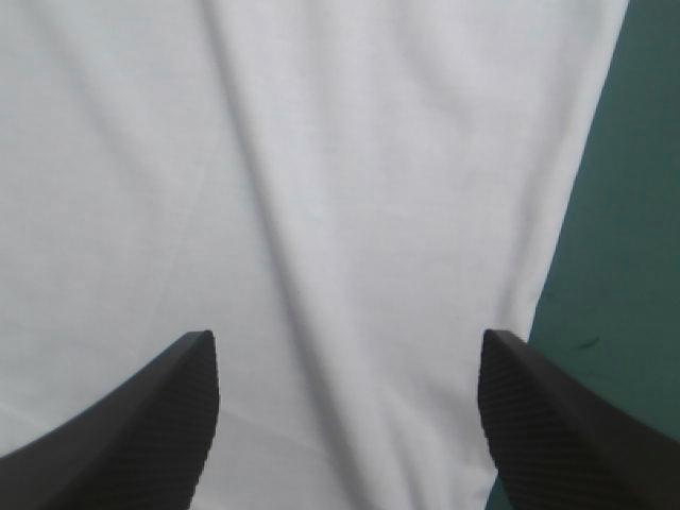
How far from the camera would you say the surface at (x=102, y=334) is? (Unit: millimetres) 234
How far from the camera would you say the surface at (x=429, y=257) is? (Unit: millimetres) 214
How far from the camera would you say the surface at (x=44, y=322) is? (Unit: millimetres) 239
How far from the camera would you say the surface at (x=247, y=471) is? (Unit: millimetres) 218
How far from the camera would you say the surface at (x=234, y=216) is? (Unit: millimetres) 230
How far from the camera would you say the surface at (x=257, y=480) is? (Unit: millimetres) 217
